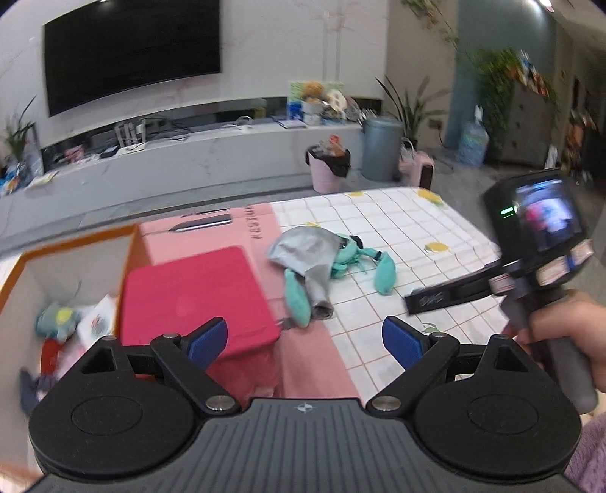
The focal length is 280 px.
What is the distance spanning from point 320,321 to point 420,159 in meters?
1.49

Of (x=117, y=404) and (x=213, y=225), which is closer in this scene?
(x=117, y=404)

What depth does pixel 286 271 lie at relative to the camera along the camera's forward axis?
38.2 centimetres

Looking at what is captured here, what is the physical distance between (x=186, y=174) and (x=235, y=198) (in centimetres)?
36.2

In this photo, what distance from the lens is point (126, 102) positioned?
134.4 cm

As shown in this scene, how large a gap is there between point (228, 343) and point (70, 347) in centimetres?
28.1

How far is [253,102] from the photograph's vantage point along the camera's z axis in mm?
1667

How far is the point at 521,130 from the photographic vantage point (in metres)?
2.08

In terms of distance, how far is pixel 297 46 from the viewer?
1.49 m

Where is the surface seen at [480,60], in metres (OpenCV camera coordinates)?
(1.595, -1.750, 1.745)

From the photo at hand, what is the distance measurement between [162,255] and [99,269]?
126mm

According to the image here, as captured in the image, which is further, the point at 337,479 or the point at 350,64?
the point at 350,64

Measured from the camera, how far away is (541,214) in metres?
0.12

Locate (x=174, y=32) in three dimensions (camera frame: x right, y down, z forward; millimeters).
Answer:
(-738, -1258, 1125)

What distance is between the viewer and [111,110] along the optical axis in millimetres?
1330

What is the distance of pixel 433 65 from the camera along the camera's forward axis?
1.80 metres

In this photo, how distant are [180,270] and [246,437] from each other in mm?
209

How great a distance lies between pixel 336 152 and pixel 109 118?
146.3cm

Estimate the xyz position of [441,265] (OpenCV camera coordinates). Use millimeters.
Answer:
(226, 19, 428)

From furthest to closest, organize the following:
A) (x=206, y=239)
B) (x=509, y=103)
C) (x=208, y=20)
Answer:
(x=509, y=103), (x=208, y=20), (x=206, y=239)

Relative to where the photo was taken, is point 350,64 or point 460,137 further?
point 460,137

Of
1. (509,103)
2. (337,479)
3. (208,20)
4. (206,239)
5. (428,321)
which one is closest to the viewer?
(337,479)

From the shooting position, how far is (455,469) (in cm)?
3.7
